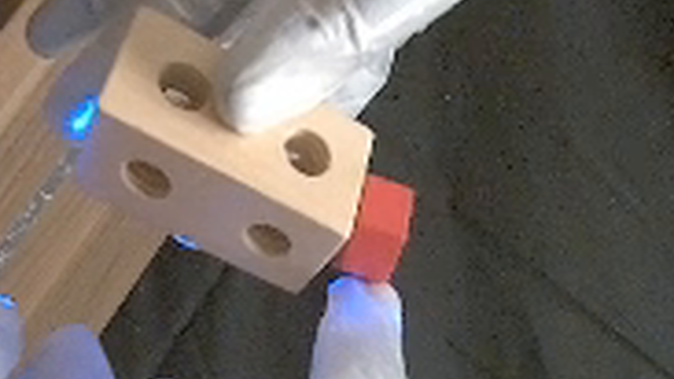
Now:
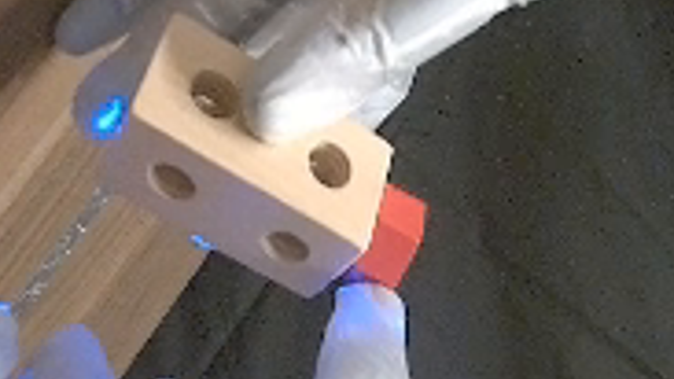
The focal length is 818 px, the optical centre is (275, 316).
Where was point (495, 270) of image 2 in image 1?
[462, 235]
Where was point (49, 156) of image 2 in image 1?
[8, 127]
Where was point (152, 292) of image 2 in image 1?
[119, 262]
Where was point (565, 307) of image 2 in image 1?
[530, 270]
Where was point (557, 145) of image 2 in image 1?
[523, 109]
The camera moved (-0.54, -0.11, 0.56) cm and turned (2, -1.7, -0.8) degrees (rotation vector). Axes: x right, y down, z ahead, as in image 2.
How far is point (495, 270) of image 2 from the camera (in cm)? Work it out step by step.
Same point in image 1: (462, 235)
Lens distortion: small
Without the rotation = (462, 235) rotated by (-2, 1.7, 0.8) degrees = (488, 266)
Shift in x = 488 - 495 = -7 px, too small to triangulate
Estimated depth: about 70.5 cm
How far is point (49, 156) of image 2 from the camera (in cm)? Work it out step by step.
Same point in image 1: (8, 127)
Lens distortion: small, but non-square pixels can throw off triangulation
Estimated depth: about 33.3 cm
